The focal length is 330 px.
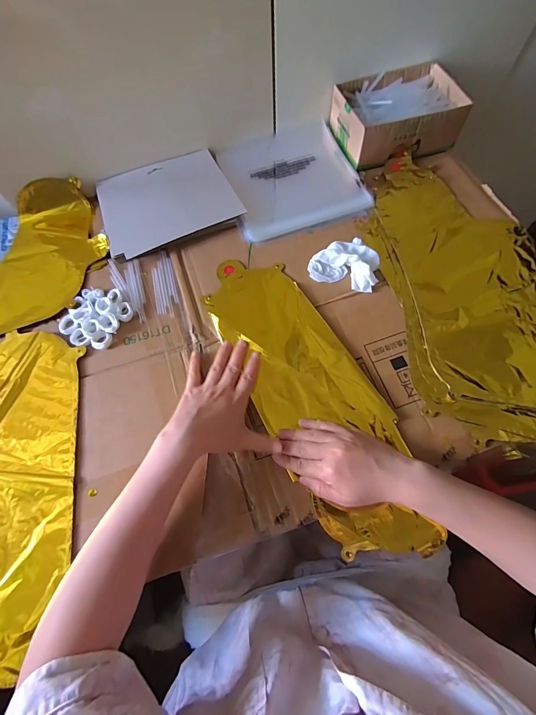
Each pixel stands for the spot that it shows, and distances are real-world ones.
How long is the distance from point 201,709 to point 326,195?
0.654 metres

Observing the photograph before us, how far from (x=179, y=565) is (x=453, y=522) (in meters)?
0.284

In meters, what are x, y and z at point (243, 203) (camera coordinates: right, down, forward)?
(-0.040, -0.248, 0.535)

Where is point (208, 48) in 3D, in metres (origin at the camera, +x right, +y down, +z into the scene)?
(-0.100, -0.518, 0.556)

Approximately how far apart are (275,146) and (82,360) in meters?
0.483

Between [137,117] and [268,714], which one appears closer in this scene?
[268,714]

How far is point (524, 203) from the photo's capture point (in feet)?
3.707

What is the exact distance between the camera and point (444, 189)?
0.536 metres

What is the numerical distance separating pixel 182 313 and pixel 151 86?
0.421m

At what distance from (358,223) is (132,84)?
1.468 feet

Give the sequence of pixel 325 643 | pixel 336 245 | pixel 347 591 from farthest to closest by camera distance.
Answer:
1. pixel 336 245
2. pixel 347 591
3. pixel 325 643

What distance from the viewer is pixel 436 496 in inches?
13.20

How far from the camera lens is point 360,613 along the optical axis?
345 mm

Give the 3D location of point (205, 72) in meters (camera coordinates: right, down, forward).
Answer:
(-0.109, -0.495, 0.576)

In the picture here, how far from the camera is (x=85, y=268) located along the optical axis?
19.96 inches

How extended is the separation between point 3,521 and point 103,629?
0.190 metres

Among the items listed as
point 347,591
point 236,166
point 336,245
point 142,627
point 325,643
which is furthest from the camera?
point 142,627

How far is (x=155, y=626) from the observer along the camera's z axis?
967 mm

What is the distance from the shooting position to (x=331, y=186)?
543 mm

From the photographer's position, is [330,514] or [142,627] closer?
[330,514]

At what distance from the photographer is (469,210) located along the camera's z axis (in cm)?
52.2

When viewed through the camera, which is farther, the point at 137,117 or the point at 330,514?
the point at 137,117

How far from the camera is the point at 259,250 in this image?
0.507 meters
